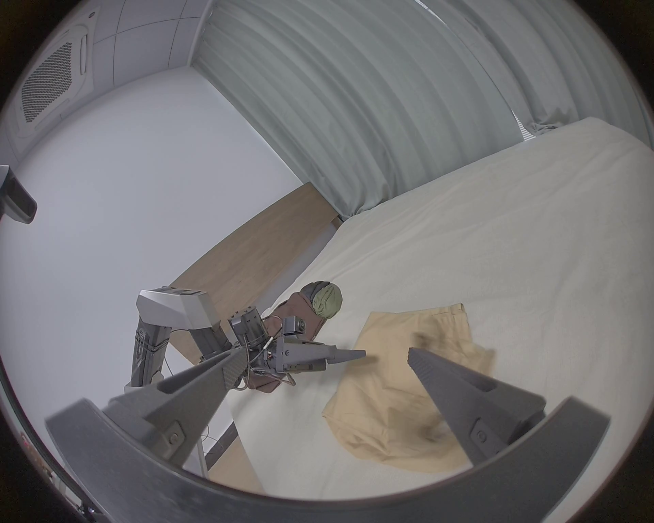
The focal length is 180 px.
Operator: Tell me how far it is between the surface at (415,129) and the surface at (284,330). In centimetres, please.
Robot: 119.6
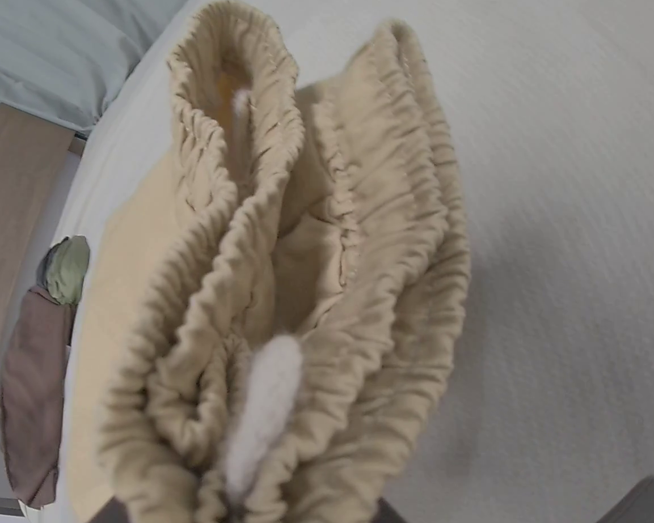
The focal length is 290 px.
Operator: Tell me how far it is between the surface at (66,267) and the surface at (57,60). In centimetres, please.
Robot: 107.1
